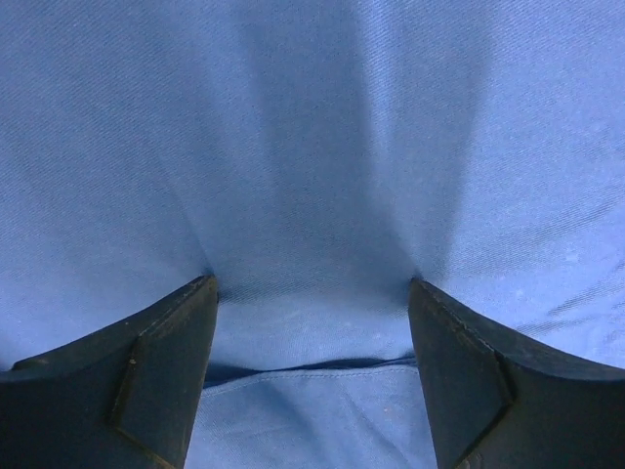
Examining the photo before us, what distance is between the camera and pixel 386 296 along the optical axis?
0.150 meters

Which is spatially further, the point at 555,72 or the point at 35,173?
the point at 35,173

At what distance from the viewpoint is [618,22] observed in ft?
0.319

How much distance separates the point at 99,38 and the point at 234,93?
0.035 meters

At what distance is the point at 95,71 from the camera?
109 millimetres

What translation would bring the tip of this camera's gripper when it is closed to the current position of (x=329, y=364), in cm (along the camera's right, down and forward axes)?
(0.8, 3.5, 2.4)

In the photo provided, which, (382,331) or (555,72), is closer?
(555,72)

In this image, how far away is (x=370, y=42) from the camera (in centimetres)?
10.2

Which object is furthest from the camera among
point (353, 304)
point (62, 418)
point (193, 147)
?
point (353, 304)

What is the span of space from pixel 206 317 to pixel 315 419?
0.248 feet

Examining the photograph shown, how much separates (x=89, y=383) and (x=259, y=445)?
11.9 centimetres

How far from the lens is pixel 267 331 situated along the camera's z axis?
0.163 m

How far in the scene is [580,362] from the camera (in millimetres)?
77

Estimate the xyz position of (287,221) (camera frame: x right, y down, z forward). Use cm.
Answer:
(-0.8, -0.4, 13.3)

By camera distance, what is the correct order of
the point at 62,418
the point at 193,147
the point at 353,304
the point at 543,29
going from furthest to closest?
the point at 353,304 > the point at 193,147 > the point at 543,29 > the point at 62,418

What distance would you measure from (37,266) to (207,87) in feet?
0.304

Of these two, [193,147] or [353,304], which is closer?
[193,147]

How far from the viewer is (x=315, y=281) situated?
0.147m

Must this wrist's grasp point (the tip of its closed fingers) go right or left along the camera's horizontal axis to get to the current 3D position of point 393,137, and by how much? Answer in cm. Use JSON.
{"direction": "right", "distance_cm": 2.3}

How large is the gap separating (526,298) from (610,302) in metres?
0.030

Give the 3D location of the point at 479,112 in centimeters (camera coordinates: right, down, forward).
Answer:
(4.4, -3.2, 11.1)

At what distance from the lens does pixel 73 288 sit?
153 millimetres

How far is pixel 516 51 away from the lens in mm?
102

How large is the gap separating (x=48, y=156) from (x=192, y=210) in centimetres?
4.4

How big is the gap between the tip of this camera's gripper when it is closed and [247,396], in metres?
0.058

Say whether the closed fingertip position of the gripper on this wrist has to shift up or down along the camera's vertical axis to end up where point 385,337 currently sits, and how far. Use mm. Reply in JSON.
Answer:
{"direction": "down", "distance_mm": 21}

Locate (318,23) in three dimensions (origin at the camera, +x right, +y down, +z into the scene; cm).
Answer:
(0.2, -5.0, 10.1)
